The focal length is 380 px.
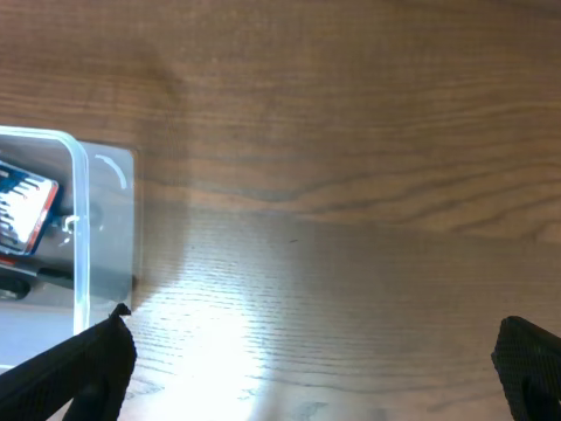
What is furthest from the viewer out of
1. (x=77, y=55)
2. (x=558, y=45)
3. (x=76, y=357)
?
(x=77, y=55)

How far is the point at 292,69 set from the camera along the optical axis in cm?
33.2

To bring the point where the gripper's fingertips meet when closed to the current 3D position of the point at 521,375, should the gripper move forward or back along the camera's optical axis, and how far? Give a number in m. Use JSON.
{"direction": "back", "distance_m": 0.017}

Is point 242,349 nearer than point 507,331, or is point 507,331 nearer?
point 507,331

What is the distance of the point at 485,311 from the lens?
1.113 ft

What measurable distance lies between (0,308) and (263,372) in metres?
0.267

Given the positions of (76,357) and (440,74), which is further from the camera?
(440,74)

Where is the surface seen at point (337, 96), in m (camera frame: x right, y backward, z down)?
(0.050, -0.330, -0.100)

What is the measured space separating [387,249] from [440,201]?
0.210 feet

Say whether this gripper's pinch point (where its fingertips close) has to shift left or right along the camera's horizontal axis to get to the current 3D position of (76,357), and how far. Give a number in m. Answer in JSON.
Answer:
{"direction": "left", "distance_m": 0.049}

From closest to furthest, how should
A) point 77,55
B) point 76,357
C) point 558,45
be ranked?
point 76,357 < point 558,45 < point 77,55

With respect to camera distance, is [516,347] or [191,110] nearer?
[516,347]

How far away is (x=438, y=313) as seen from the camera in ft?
1.131

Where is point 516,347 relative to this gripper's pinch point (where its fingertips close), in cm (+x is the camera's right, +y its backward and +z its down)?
(4.5, 1.5, -0.4)

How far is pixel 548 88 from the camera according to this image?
12.11 inches

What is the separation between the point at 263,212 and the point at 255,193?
0.061ft

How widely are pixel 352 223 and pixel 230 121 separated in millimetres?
144

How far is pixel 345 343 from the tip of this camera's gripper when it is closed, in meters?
0.286

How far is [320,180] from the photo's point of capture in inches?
13.44

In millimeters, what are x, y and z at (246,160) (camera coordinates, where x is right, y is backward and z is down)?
(-30, -347, -45)

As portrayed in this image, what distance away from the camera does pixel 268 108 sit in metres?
0.338

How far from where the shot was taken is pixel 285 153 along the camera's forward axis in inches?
13.46

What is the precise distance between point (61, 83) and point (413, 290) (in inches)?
14.72

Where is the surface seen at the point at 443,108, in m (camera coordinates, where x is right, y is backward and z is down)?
(0.143, -0.321, -0.090)

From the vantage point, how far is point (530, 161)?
1.042 ft

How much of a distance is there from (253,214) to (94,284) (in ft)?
0.561

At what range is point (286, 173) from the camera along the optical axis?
34.4 centimetres
